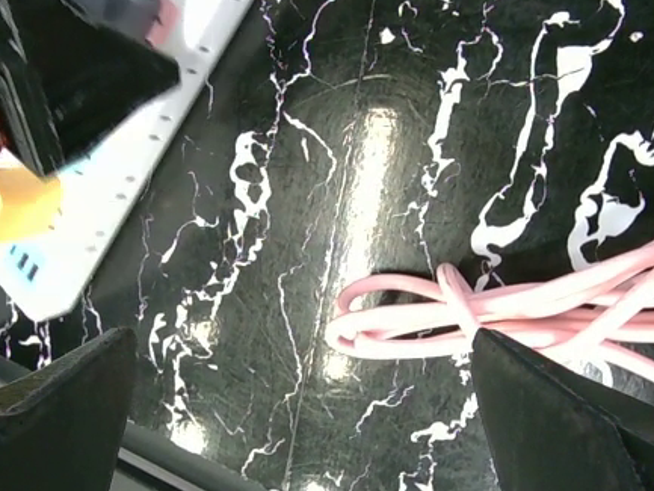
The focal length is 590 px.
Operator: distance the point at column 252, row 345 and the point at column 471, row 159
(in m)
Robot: I'd say 0.157m.
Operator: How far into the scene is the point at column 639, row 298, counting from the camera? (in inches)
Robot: Estimated at 7.8in.
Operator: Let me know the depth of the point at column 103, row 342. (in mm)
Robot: About 128mm.
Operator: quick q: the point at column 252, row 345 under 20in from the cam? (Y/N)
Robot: Y.
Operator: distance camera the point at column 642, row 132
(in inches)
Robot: Roughly 9.1in.
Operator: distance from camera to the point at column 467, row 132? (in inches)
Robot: Maybe 10.3in.
